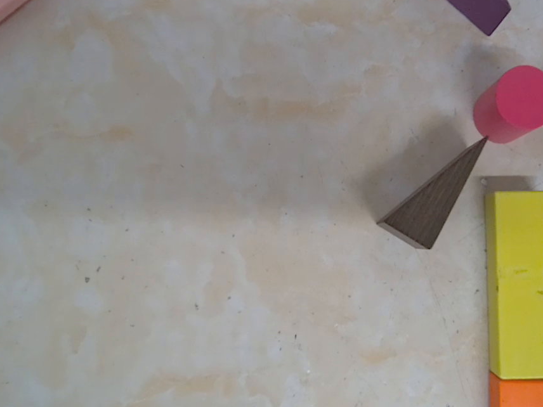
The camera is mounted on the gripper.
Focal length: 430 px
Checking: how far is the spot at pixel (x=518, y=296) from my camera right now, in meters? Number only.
0.200
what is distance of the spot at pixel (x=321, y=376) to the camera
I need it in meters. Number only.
0.223
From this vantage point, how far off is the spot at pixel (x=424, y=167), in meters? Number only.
0.223
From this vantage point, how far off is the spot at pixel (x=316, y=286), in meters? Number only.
0.226
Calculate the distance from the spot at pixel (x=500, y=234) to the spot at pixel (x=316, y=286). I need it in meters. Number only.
0.098
